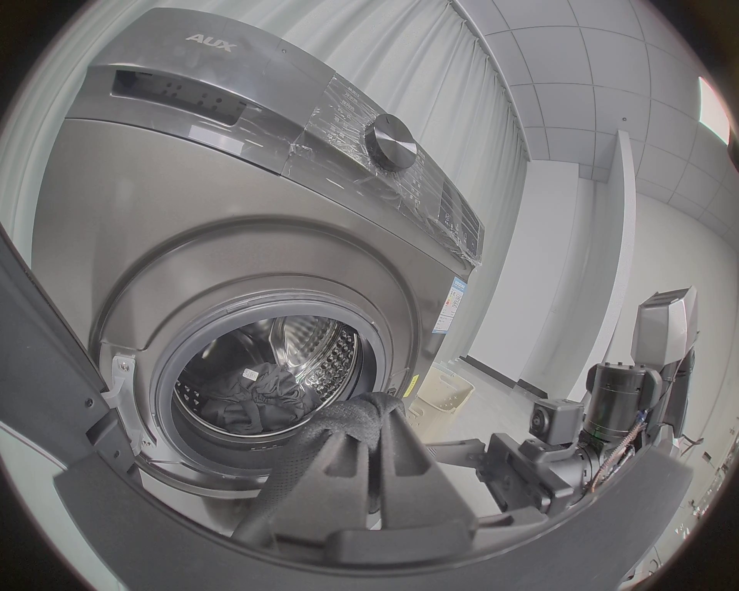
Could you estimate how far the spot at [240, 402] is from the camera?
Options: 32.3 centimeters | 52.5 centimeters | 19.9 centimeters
32.3 centimeters
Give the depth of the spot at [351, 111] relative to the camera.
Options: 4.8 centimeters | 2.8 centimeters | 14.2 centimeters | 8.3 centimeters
14.2 centimeters
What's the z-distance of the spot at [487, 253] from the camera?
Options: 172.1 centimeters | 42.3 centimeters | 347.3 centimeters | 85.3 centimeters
172.1 centimeters
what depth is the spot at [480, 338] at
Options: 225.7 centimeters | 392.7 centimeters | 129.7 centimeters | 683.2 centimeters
225.7 centimeters
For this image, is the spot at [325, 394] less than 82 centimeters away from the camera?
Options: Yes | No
Yes
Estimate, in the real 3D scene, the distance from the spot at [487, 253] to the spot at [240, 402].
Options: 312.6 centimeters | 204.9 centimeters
204.9 centimeters
